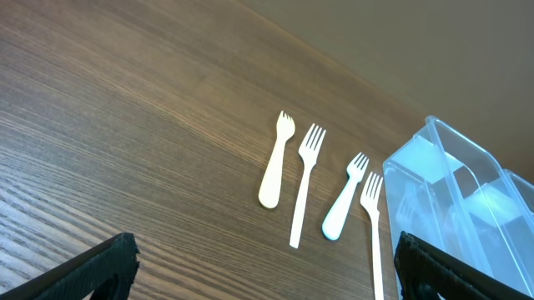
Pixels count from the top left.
Operator: Determine if the end effector, advanced 20 inches along its pointing direction, would still be short of the slim white fork at pixel (310, 146). Write 1 for yes and 0 for no.
Robot: 0
Operator: How far do the arm's fingertips sit from the white plastic fork at pixel (373, 183)?
Robot: The gap between the jaw tips and the white plastic fork at pixel (373, 183) is about 12.8 inches.
Operator: Determine whether the slim white fork at pixel (310, 146) is positioned to the right of the gripper in the frame. Write 1 for yes and 0 for no.
Robot: 1
